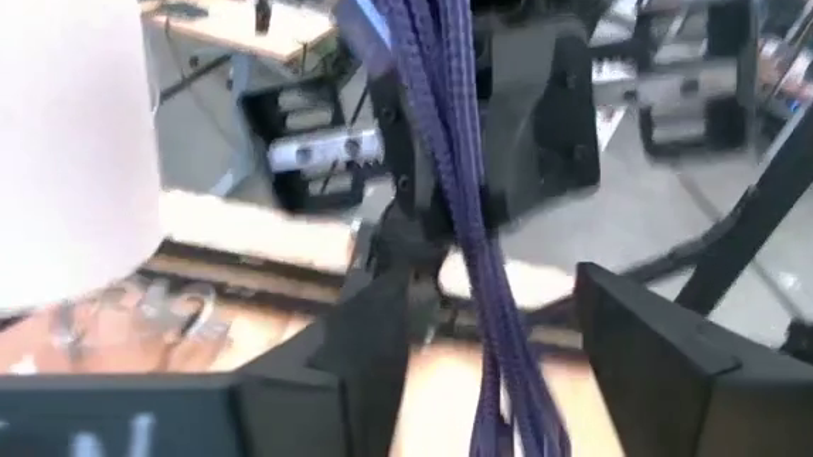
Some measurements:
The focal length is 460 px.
Input: Depth of the lamp at 80,180 from the viewer (inches)? Round it. Write numbers in words.
Output: Eleven inches
Input: By how much, and which way, is the lamp at 80,180 off to the side of the gripper (inches)? Round it. Write numbers in words.
Output: Left ten inches
